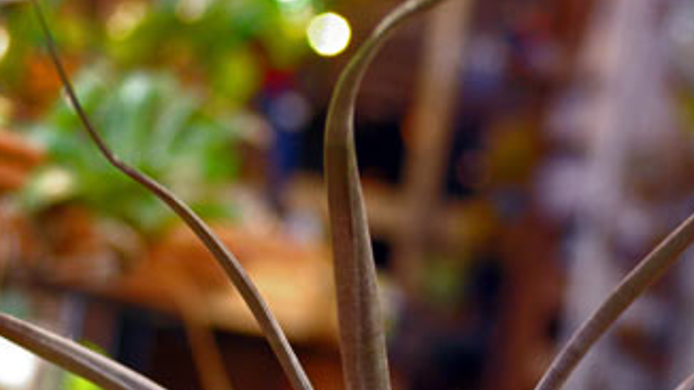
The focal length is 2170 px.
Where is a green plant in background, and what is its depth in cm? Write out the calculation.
Pixel: (143, 141)
Edges: (35, 171), (237, 143)
Span in pixels = sqrt((237 - 35)^2 + (171 - 143)^2) = 204 px
True span ≈ 17.0 cm
Distance = focal length * true span / span in pixels = 2170 * 17.0 / 204 = 180.8 cm
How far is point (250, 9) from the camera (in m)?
2.24
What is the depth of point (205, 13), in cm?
220.2
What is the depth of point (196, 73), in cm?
236.9
